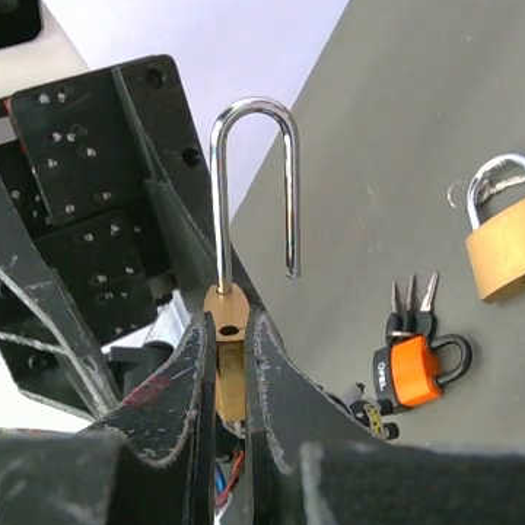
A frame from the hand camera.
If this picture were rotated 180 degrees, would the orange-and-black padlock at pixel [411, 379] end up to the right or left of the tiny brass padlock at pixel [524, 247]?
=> right
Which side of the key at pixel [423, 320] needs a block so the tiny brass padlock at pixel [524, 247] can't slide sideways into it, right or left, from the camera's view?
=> right
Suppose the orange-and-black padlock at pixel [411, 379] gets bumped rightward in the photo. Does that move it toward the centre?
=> no
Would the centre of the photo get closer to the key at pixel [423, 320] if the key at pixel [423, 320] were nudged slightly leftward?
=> yes
